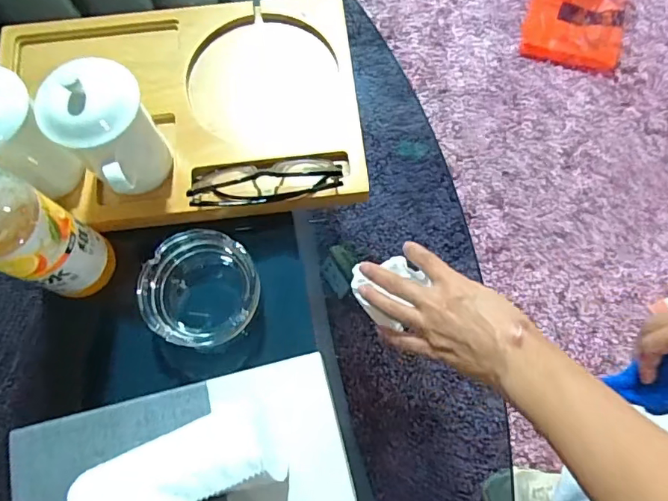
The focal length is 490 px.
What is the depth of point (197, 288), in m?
0.448
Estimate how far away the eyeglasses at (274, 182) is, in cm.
46.6
